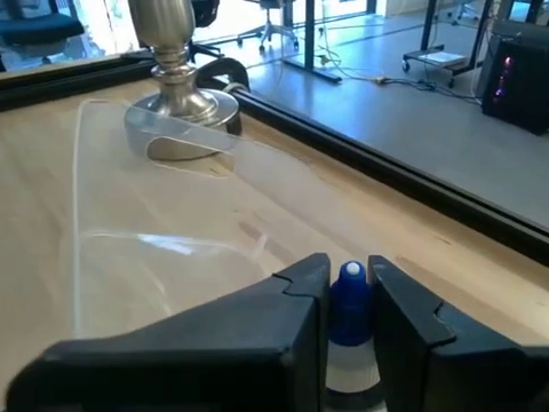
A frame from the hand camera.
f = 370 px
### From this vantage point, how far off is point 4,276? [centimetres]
28.2 centimetres

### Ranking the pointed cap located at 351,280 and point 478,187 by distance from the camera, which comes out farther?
point 478,187

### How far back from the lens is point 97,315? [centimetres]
24.8 centimetres

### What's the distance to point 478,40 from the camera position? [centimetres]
304.0 centimetres

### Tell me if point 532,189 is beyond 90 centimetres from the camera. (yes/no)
yes

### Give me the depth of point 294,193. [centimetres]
34.5 centimetres

